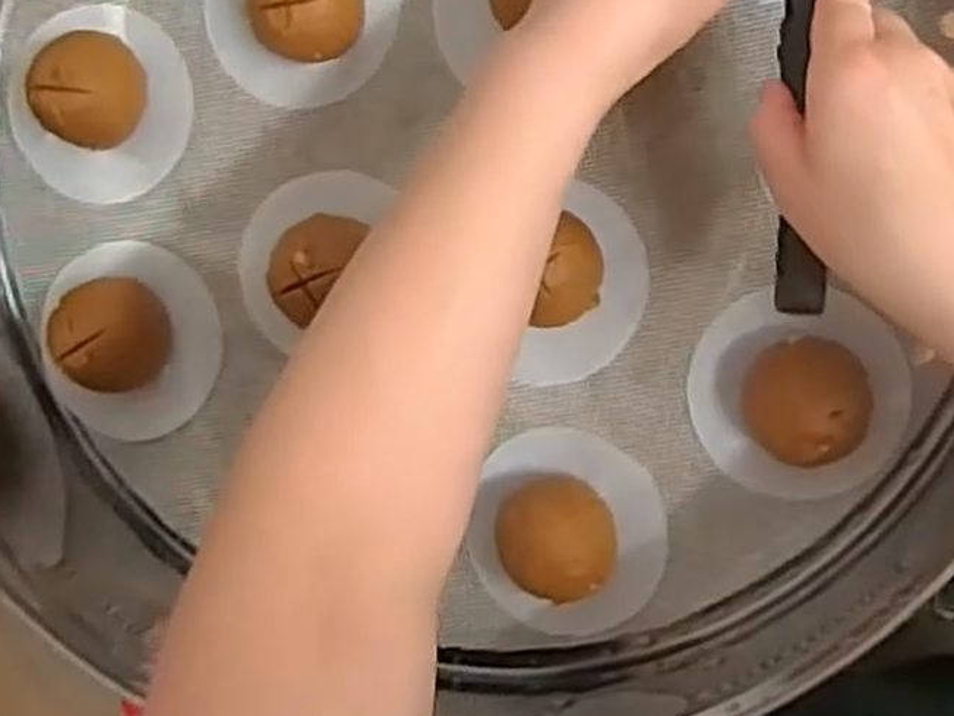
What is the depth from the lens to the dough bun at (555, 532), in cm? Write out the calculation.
Edge pixels: (555, 473), (555, 606)
True span parallel to the image plane ≈ 6.0 cm
Span in the image = 606 - 473 = 133 px
Focal length ≈ 1050 px
Distance from the camera = focal length × true span / span in the image = 1050 × 6.0 / 133 = 47.4 cm
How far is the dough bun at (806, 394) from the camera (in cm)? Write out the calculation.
Edge pixels: (806, 334), (806, 470)
True span parallel to the image plane ≈ 5.9 cm
Span in the image = 470 - 334 = 136 px
Distance from the camera = focal length × true span / span in the image = 1050 × 5.9 / 136 = 45.6 cm
